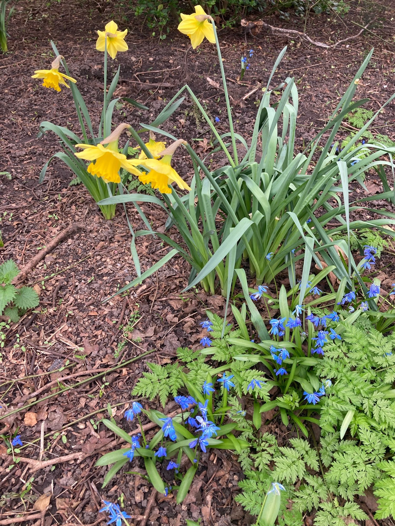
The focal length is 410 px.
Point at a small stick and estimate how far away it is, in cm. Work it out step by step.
Pixel: (47, 251)
Edge pixels: (13, 281), (81, 223)
Size in pixels = √((81 - 13)² + (281 - 223)²) = 89 px
Real size ≈ 14.5 cm
Depth = focal length · real size / size in pixels = 410 · 14.5 / 89 = 66.8 cm
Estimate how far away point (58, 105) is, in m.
0.933
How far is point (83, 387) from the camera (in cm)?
52.5
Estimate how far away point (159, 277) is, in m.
0.634
